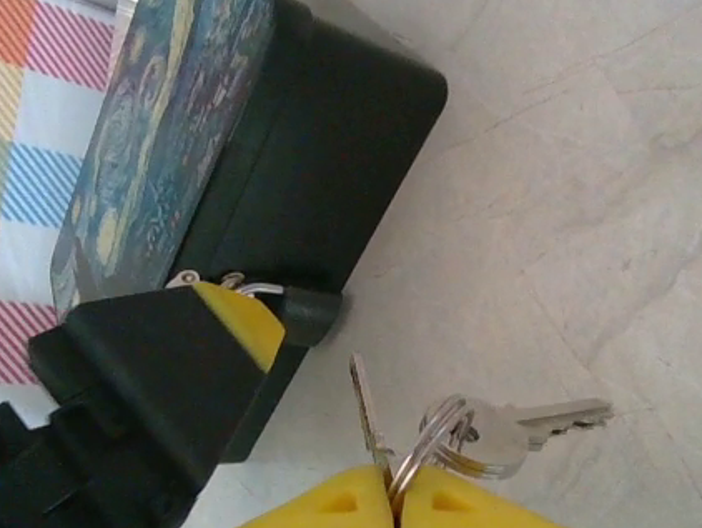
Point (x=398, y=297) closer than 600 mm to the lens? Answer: Yes.
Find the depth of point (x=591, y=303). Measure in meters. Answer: 0.205 m.
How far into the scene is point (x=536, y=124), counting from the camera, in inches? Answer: 9.2 in.
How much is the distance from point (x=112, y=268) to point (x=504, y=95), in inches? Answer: 8.1 in.
